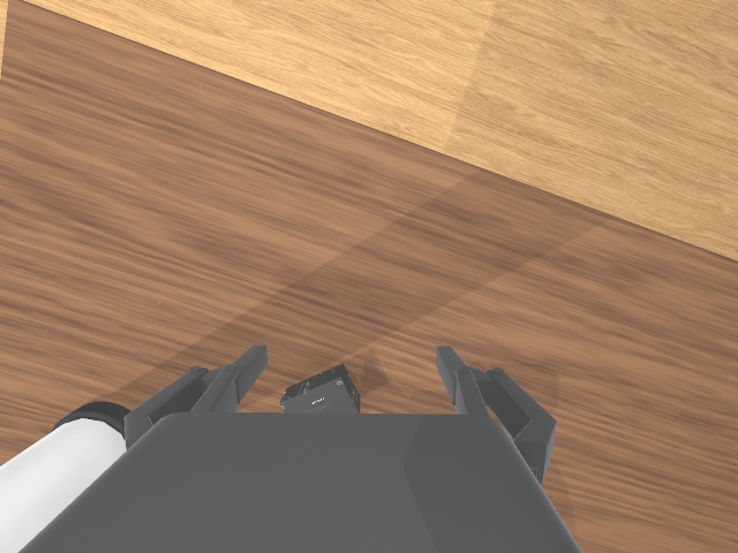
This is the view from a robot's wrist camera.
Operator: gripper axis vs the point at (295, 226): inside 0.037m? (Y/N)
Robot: N.
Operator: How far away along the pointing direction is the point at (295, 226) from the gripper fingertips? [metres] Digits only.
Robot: 0.130
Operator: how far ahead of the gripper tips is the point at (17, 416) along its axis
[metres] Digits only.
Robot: 0.123
